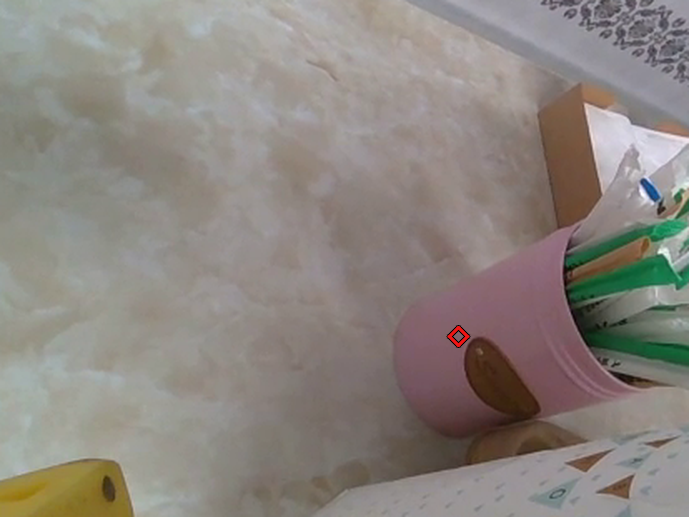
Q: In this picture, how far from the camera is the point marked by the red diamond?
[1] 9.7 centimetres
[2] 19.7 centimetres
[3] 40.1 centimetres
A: [3] 40.1 centimetres
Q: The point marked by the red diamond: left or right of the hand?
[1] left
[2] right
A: [2] right
